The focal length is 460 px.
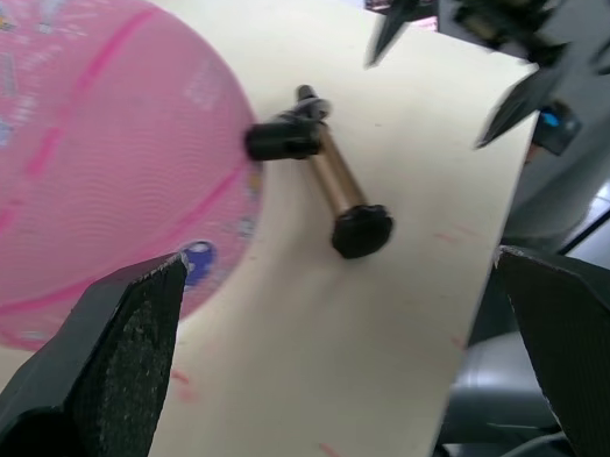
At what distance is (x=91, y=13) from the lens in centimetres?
17.6

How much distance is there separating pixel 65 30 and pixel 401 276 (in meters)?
0.250

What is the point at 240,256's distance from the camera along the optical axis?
0.220 metres

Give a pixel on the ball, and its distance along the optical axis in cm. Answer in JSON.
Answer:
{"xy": [68, 161], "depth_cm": 16.0}

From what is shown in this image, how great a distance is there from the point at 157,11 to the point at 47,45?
0.054 meters

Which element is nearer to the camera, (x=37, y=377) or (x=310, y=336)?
(x=37, y=377)

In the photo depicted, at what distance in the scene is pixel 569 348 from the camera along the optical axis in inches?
3.04

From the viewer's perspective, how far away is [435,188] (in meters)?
0.412

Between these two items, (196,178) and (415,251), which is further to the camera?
(415,251)

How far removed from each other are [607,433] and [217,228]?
15.5 cm

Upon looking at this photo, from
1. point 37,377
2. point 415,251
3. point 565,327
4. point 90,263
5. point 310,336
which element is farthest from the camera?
point 415,251

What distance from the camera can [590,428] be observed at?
72 millimetres

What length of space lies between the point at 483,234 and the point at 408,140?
135 millimetres

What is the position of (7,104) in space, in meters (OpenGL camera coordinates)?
(-0.105, 0.044, -0.158)

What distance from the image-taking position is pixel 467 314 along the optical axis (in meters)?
0.310

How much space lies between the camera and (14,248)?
0.159 meters

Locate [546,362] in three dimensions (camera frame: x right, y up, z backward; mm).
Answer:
(44, -24, -84)

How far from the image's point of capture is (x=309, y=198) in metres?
0.376
